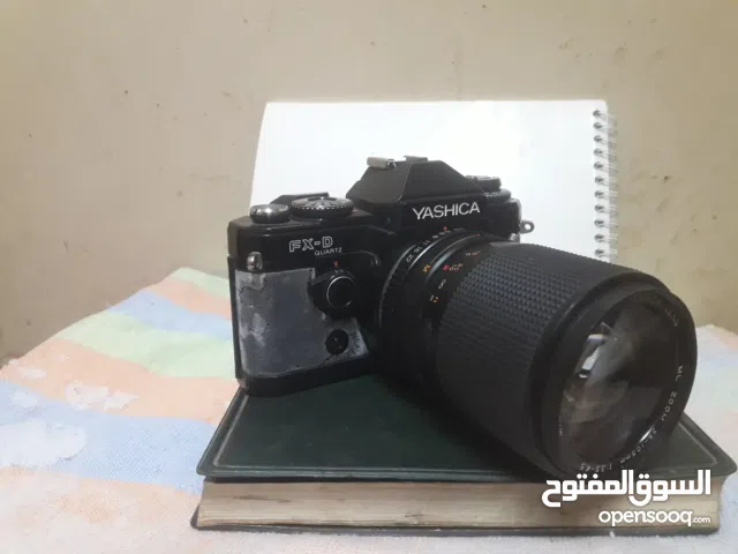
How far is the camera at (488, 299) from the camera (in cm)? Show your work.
Opposite edges: (227, 245), (695, 374)
True span ≈ 17.6 cm
Span in pixels = √((695 - 227)² + (374 - 245)²) = 485 px
Focal length ≈ 600 px
Distance = focal length · true span / span in pixels = 600 · 17.6 / 485 = 21.8 cm
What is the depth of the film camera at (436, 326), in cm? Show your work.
Opposite edges: (226, 244), (695, 374)
True span ≈ 17.6 cm
Span in pixels = √((695 - 226)² + (374 - 244)²) = 487 px
Distance = focal length · true span / span in pixels = 600 · 17.6 / 487 = 21.7 cm
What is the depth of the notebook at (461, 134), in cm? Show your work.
Opposite edges: (259, 127), (616, 185)
True span ≈ 20.4 cm
Span in pixels = √((616 - 259)² + (185 - 127)²) = 362 px
Distance = focal length · true span / span in pixels = 600 · 20.4 / 362 = 33.8 cm
